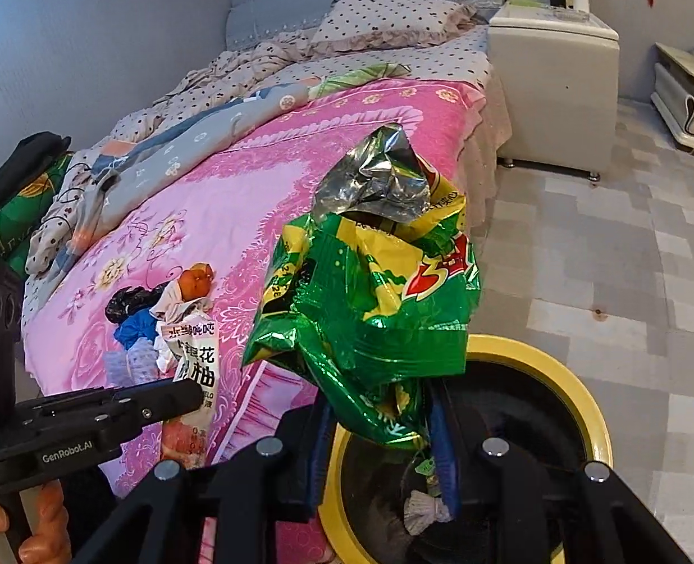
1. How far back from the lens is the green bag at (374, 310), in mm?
99
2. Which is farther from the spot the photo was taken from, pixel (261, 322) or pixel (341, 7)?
pixel (341, 7)
